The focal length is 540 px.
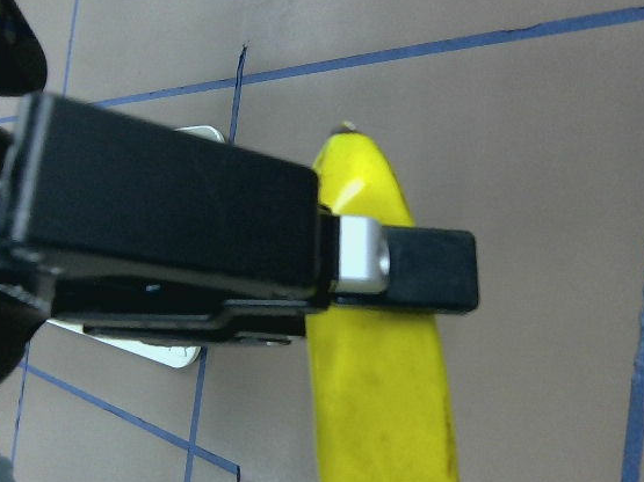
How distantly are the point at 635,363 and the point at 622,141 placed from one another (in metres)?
0.140

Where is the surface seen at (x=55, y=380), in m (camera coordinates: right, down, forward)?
(-0.377, 0.198, 0.754)

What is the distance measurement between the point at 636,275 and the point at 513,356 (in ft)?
0.311

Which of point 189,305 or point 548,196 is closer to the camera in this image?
point 189,305

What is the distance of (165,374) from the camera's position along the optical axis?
0.606 meters

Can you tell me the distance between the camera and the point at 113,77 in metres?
0.746

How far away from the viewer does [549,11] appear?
385 mm

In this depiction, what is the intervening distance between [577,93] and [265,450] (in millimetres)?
400

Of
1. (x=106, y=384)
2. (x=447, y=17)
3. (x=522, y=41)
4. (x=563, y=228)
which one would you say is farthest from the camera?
(x=106, y=384)

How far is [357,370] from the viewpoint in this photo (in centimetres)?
13.1

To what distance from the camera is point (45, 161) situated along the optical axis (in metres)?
0.078

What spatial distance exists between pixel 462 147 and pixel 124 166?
36.4 centimetres

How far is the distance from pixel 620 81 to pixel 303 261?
0.339 m

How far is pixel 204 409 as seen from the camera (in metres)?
0.561

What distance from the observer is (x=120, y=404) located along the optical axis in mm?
653

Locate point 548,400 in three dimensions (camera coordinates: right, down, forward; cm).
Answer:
(15.1, 10.6, 35.8)

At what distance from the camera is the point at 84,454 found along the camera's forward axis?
27.11 inches

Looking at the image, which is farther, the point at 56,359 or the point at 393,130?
the point at 56,359

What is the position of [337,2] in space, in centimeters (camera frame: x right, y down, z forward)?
(1.4, -22.6, 50.9)

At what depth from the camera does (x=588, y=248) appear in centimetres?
35.3

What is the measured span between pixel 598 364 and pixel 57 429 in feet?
2.272

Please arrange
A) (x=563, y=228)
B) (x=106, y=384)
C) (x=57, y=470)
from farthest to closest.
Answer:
(x=57, y=470) → (x=106, y=384) → (x=563, y=228)

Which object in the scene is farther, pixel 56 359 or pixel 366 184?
pixel 56 359
